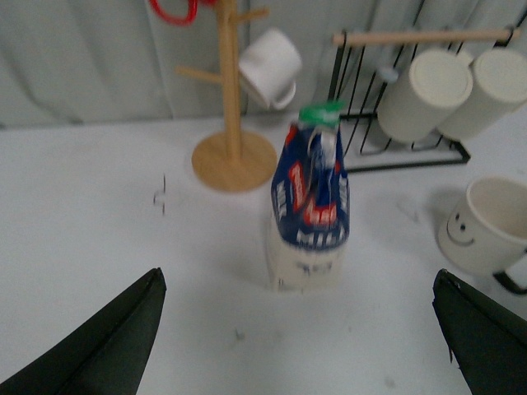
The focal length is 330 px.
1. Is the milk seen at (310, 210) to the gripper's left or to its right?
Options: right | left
right
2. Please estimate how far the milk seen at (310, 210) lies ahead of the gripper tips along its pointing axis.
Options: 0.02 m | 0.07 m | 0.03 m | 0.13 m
0.13 m
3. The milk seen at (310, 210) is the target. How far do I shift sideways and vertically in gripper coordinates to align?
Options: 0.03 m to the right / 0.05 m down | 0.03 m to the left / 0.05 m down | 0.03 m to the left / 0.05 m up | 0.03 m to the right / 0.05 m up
0.03 m to the right / 0.05 m down
